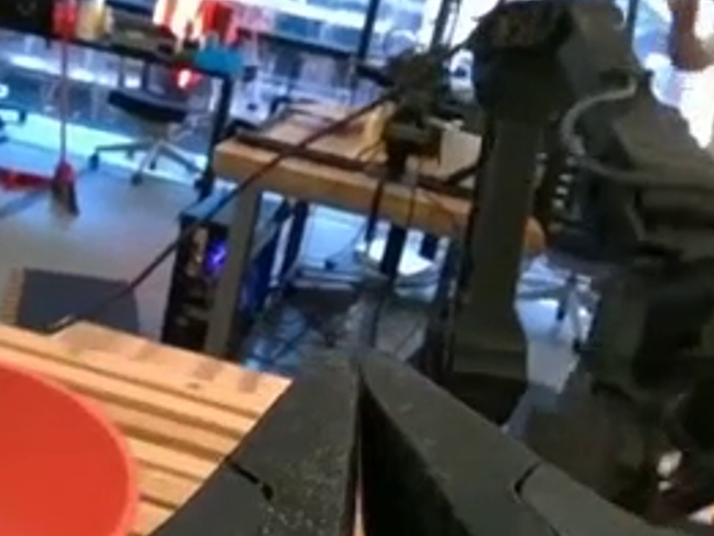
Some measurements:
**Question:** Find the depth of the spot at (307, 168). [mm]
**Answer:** I'd estimate 1988 mm.

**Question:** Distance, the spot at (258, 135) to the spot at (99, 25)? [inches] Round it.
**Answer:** I'd say 79 in.

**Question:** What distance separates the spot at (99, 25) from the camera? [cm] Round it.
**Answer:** About 380 cm from the camera.

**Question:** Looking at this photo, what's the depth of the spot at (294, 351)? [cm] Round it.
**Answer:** 258 cm.

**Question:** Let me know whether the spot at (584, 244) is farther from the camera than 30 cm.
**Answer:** yes

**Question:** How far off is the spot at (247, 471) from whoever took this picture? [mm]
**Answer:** I'd say 73 mm.

